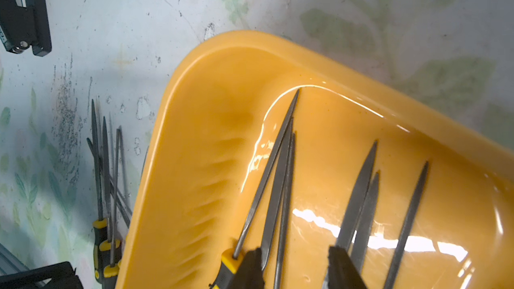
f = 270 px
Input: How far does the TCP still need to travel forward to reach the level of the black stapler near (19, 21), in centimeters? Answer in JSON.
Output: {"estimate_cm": 24.4}
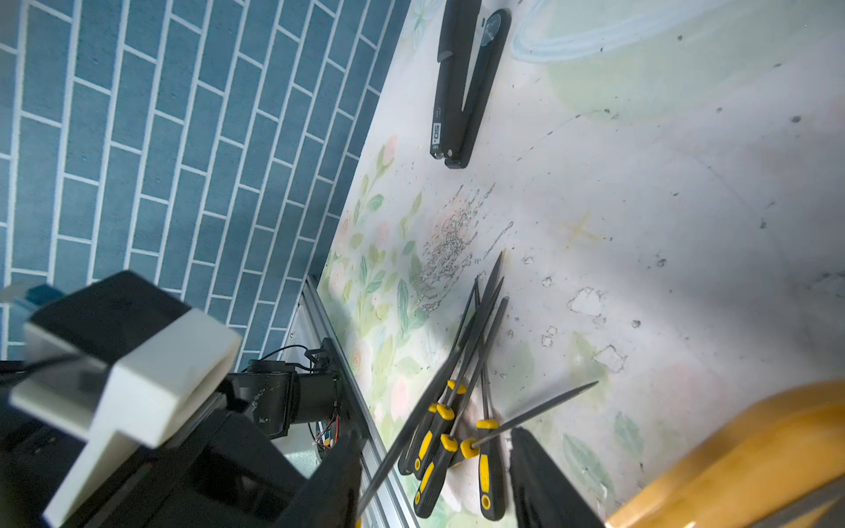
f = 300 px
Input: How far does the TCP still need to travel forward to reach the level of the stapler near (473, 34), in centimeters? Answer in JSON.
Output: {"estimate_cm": 29.0}
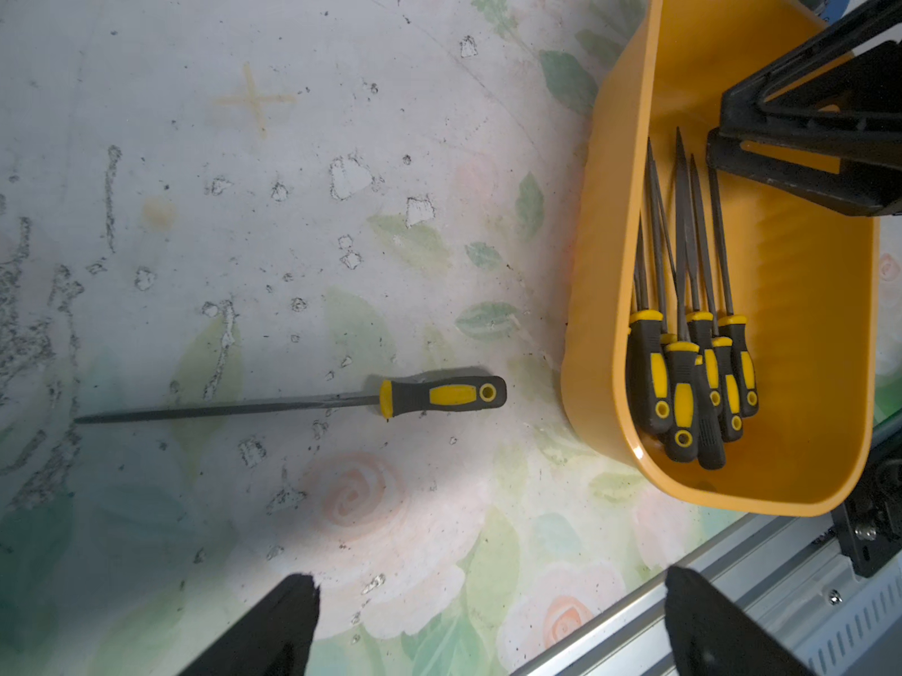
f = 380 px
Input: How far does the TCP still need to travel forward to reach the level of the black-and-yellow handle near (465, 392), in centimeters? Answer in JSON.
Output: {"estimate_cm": 8.7}
